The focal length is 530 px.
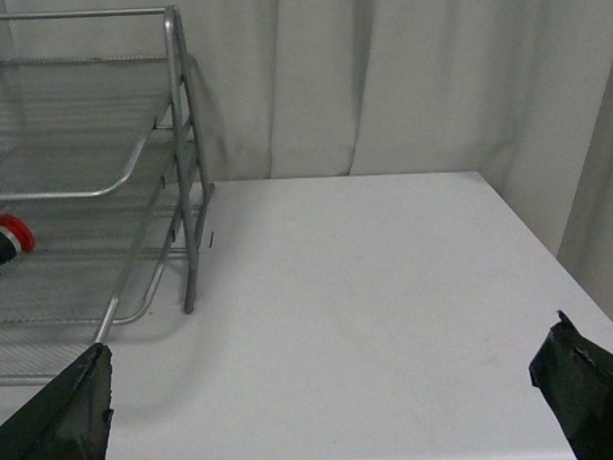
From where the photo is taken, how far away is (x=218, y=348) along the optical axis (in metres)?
0.47

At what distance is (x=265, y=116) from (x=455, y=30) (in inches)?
10.21

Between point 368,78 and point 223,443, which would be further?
point 368,78

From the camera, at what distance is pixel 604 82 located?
657 millimetres

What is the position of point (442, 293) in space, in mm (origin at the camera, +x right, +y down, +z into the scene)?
(137, 64, 546)

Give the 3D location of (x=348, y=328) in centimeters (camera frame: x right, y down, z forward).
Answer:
(3.9, 9.2, 49.7)

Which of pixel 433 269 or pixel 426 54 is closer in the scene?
pixel 433 269

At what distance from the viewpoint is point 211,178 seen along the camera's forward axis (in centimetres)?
74.8

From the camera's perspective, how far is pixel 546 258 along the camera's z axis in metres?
0.60

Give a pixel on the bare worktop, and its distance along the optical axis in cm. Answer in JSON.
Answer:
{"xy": [367, 302], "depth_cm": 53.0}

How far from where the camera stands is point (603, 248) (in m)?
0.80

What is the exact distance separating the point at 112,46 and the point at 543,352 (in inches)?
25.31

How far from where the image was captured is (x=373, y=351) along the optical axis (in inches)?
18.58

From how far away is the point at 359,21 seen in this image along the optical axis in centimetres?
65.1

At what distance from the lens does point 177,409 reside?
0.41 m

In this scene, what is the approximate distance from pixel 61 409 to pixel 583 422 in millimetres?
85

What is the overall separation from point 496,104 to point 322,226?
0.29m

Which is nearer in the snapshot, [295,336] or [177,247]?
[295,336]
